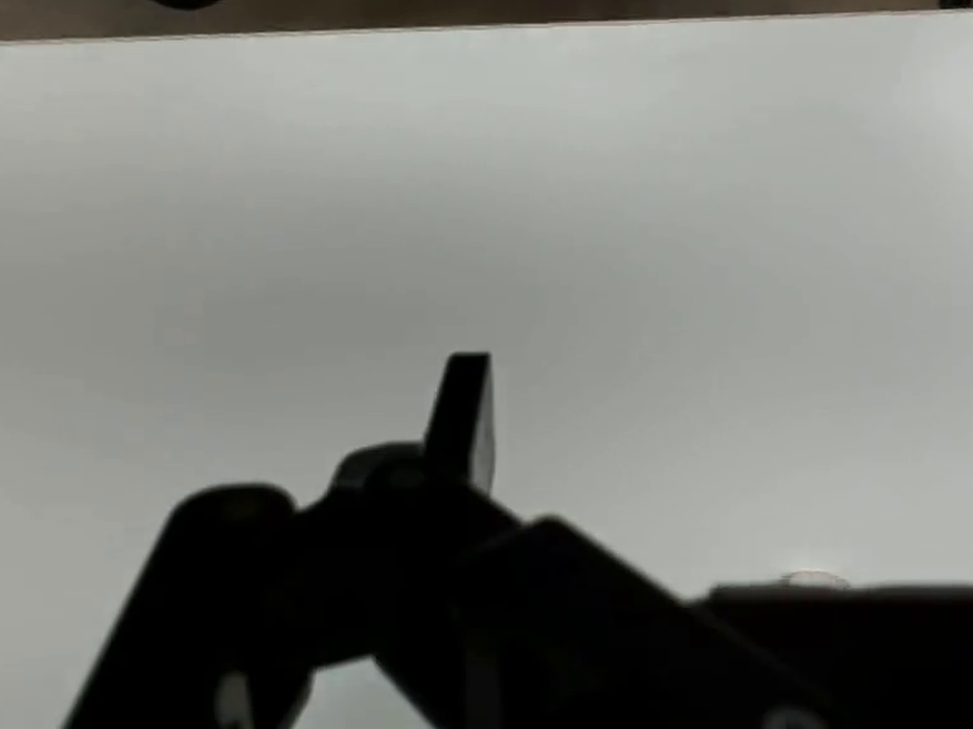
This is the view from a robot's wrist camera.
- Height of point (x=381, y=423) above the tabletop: 0 centimeters.
